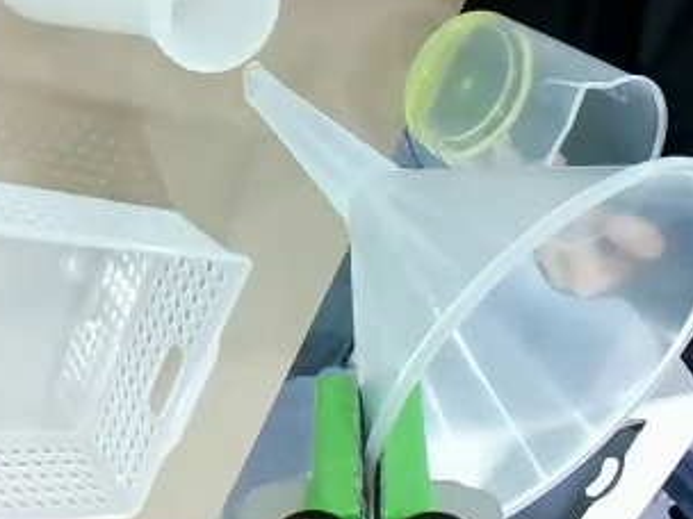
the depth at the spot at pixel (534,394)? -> About 18.3cm
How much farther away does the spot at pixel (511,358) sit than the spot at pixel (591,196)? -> About 5.5cm
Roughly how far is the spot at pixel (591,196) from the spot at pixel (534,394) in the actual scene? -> About 6.7cm
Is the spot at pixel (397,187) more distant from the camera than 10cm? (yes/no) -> Yes
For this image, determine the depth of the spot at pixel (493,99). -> About 41.5cm
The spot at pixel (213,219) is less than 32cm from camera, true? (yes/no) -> No
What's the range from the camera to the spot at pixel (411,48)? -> About 56.5cm
